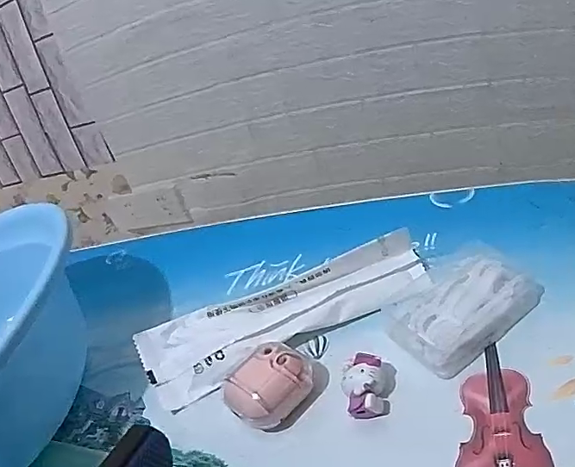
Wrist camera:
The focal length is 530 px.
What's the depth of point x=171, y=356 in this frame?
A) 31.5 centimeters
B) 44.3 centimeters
A)
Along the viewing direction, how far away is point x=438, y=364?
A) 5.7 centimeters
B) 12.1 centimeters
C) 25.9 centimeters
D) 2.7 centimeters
C)
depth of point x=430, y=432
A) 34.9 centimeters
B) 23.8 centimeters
B)
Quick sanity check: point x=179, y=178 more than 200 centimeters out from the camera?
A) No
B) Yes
A)
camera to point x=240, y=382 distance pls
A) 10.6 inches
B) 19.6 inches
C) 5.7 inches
A)
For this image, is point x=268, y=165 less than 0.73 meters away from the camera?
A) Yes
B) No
B)
